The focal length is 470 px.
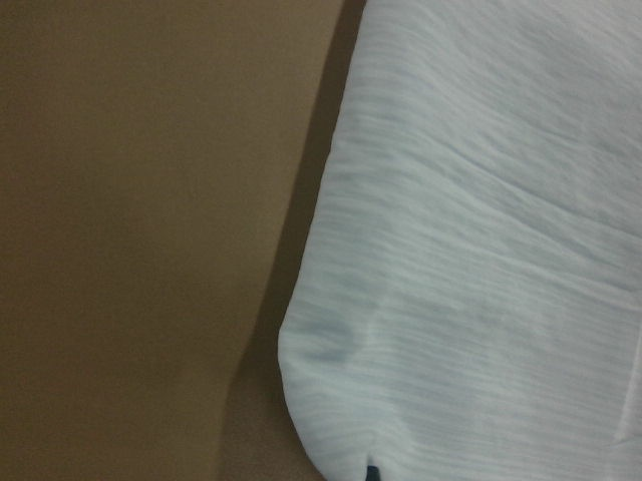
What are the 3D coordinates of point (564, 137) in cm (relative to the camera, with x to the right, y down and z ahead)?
(10.4, -4.5, 19.9)

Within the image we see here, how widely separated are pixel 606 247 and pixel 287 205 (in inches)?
5.69

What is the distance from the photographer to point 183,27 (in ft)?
0.521

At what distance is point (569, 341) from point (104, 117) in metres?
0.200

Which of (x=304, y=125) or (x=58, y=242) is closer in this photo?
(x=58, y=242)

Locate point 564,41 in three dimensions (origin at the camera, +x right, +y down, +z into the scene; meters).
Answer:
(0.105, -0.088, 0.201)

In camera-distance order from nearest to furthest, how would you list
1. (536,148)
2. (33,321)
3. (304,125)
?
(33,321), (304,125), (536,148)

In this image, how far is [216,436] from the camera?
16.2cm

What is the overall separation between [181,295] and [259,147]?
2.28 inches

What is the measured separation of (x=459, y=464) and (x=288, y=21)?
0.585 feet

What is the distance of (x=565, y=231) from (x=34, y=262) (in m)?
0.201

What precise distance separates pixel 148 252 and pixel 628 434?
219 millimetres

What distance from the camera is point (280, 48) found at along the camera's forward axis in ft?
0.552

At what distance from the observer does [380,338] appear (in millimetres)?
166

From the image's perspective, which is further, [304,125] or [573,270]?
[573,270]

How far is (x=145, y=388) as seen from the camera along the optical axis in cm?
15.5

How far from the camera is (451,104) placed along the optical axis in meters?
0.178

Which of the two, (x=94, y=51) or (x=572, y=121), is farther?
(x=572, y=121)

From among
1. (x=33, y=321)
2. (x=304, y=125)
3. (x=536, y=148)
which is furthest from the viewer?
(x=536, y=148)

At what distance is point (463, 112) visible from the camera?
180 mm

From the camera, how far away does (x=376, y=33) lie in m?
0.171

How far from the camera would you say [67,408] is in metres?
0.149

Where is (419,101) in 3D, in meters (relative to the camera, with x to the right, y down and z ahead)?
(0.036, -0.052, 0.171)
